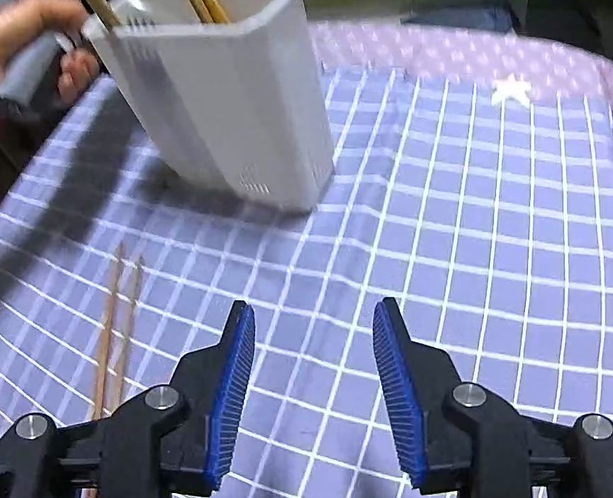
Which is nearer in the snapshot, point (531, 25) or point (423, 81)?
point (423, 81)

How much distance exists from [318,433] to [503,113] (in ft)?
0.94

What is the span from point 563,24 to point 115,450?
1414 millimetres

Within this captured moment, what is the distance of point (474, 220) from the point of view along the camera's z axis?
11.15 inches

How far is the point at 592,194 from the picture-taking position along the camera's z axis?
0.27 m

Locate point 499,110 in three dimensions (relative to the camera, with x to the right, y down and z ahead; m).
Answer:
(0.163, -0.114, 0.330)

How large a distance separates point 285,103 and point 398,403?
183 mm

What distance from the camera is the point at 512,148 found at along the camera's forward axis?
1.008 feet

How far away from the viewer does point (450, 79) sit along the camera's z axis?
36.1 centimetres

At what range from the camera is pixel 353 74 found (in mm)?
390

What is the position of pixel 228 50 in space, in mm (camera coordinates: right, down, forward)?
(-39, -97, 197)

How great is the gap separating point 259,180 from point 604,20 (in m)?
1.00

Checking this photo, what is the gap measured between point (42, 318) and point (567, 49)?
560 millimetres

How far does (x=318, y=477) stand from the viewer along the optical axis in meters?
0.22

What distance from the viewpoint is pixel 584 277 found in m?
0.24

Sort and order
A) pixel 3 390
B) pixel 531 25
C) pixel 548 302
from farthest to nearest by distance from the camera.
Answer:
1. pixel 531 25
2. pixel 3 390
3. pixel 548 302

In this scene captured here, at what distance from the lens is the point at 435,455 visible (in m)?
0.07

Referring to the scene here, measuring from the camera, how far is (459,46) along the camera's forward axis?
38.6 cm

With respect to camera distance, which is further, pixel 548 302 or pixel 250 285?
pixel 250 285

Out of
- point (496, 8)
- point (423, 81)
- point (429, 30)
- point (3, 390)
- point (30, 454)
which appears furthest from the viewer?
point (496, 8)

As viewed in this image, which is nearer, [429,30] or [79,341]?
[79,341]

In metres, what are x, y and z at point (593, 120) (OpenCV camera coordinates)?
(0.247, -0.105, 0.304)

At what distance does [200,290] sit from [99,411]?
11.5cm
